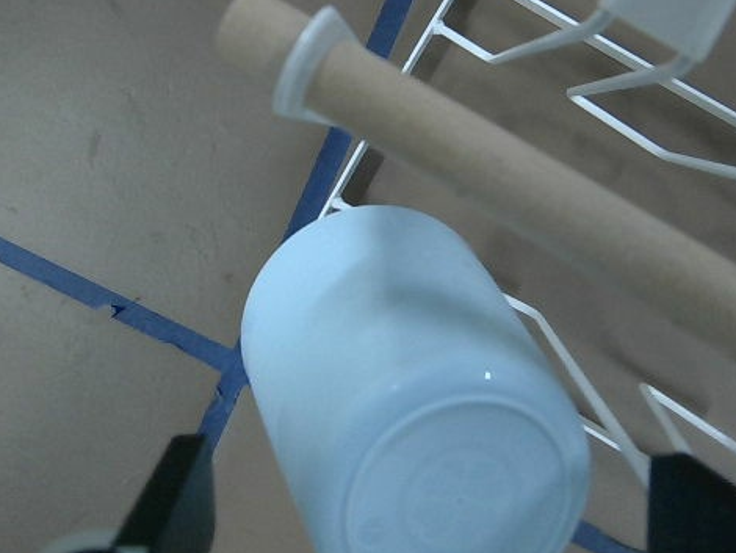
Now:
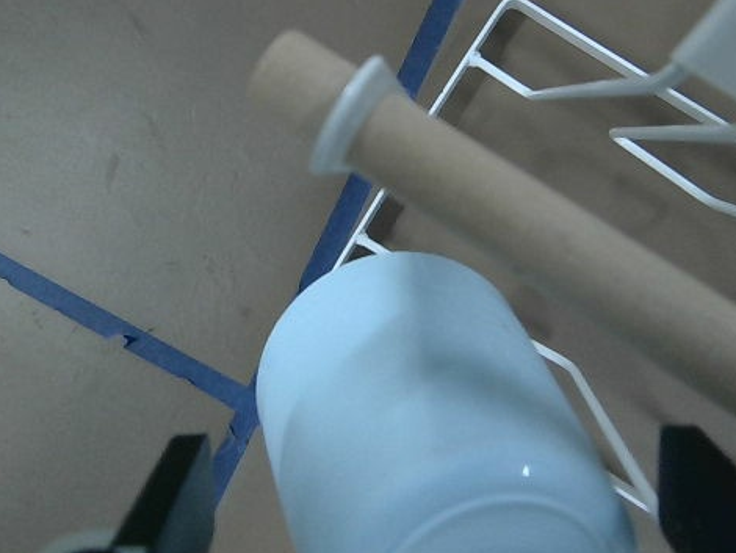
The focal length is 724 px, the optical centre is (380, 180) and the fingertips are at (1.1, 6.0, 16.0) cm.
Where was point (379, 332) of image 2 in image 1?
[349, 272]
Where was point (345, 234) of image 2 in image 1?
[321, 198]
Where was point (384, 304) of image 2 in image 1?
[353, 249]
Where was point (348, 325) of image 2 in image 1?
[322, 267]
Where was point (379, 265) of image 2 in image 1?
[349, 217]
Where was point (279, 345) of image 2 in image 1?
[260, 293]
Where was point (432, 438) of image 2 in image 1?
[398, 354]
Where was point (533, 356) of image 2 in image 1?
[492, 288]
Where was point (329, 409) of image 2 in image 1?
[307, 340]
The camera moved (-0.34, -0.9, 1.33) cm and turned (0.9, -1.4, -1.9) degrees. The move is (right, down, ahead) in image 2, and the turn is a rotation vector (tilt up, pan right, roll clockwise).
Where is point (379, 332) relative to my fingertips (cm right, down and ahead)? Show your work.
Same point in image 1: (349, 272)
Lens distortion: small
With the camera's turn undone = (349, 272) rotated by (-0.9, 1.4, 1.9) degrees = (363, 283)
Parallax in y = 283 - 332 = -49 px
Pixels from centre = 283 - 180 = 103 px
Depth = (focal length · move down - pixels from centre · move ahead) / parallax = (724 · (-0.9) - 103 · 1.33) / (-49) = (-651.6 - 136.99) / (-49) = -788.59 / (-49) = 16.1 cm
Right of the camera = (x - centre x) · depth / focal length = (379 - 380) · 16.1 / 724 = 0.0 cm
Down from the camera = (y - centre y) · depth / focal length = (332 - 180) · 16.1 / 724 = 3.4 cm
Offset = (right, down, depth) - fingertips = (0.0, 3.4, 16.1) - (1.1, 6.0, 16.0) = (-1.1, -2.6, 0.1) cm
Between the fingers? no
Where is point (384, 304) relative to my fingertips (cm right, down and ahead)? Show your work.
Same point in image 1: (353, 249)
Lens distortion: small
With the camera's turn undone = (353, 249) rotated by (-0.9, 1.4, 1.9) degrees = (368, 260)
Parallax in y = 260 - 304 = -44 px
Pixels from centre = 260 - 180 = 80 px
Depth = (focal length · move down - pixels from centre · move ahead) / parallax = (724 · (-0.9) - 80 · 1.33) / (-44) = (-651.6 - 106.4) / (-44) = -758 / (-44) = 17.2 cm
Right of the camera = (x - centre x) · depth / focal length = (384 - 380) · 17.2 / 724 = 0.1 cm
Down from the camera = (y - centre y) · depth / focal length = (304 - 180) · 17.2 / 724 = 2.9 cm
Offset = (right, down, depth) - fingertips = (0.1, 2.9, 17.2) - (1.1, 6.0, 16.0) = (-1.0, -3.1, 1.2) cm
Between the fingers? no
